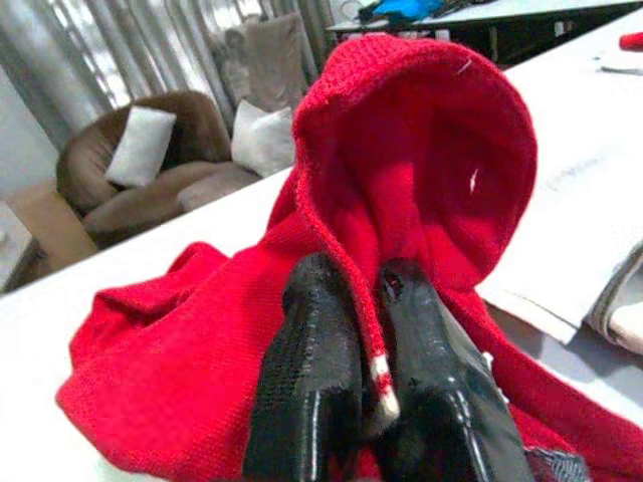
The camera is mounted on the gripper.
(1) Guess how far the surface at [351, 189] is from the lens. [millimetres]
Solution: roughly 91 millimetres
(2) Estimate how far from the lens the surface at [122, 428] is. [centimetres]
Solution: roughly 10.7 centimetres
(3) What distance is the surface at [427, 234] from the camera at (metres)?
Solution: roughly 0.105 metres
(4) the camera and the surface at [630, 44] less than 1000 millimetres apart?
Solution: yes
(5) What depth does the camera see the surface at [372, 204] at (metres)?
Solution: roughly 0.091 metres
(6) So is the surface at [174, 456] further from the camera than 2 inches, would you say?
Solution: yes
